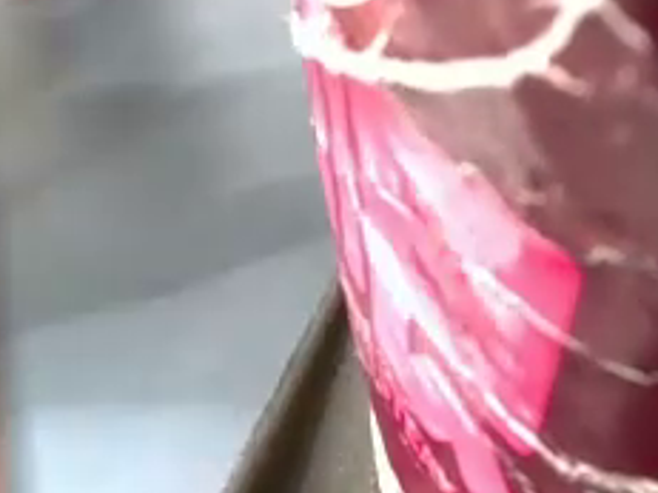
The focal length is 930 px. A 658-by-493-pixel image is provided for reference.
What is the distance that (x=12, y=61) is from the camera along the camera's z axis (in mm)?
338

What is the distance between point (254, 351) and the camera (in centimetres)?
25.4

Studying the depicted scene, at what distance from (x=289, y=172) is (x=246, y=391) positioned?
7.6 cm

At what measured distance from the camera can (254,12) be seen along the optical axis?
34.2 centimetres

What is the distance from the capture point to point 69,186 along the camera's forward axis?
0.982ft

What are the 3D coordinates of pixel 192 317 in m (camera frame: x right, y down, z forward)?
(-0.035, 0.019, 0.264)

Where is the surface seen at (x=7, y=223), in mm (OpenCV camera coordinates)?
(-89, -6, 292)

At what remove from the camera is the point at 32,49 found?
34.1 cm

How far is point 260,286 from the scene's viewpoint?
26.7cm

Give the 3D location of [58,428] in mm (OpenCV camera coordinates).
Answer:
(-64, 45, 247)

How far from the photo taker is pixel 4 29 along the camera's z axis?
0.35 m

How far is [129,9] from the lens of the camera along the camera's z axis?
34.9 cm

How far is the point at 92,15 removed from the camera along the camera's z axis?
0.35 meters
